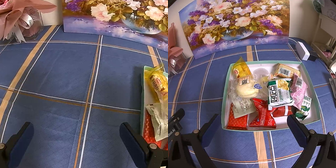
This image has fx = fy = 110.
Question: Measured from the camera, is pixel (x=86, y=27) farther than pixel (x=78, y=86)?
Answer: yes

Question: depth from camera for pixel (x=36, y=105)
[inches] Reply in plain English.
Answer: Maybe 9.7 inches.

Question: Work out whether pixel (x=27, y=60) or pixel (x=105, y=32) is the more distant one. Reply in plain English.
Answer: Pixel (x=105, y=32) is further away.

Question: Which is farther from the spot the photo was taken from, pixel (x=33, y=164) or pixel (x=40, y=105)? Reply in plain English.
Answer: Pixel (x=40, y=105) is further.

Question: Estimate, in the real 3D scene, the distance from pixel (x=33, y=164) to pixel (x=78, y=86). [inches] Reply in plain English.
Answer: It's about 8.5 inches.

Question: Distance between pixel (x=40, y=105) and pixel (x=27, y=60) please
[inches] Reply in plain English.
Answer: Straight line: 7.2 inches.

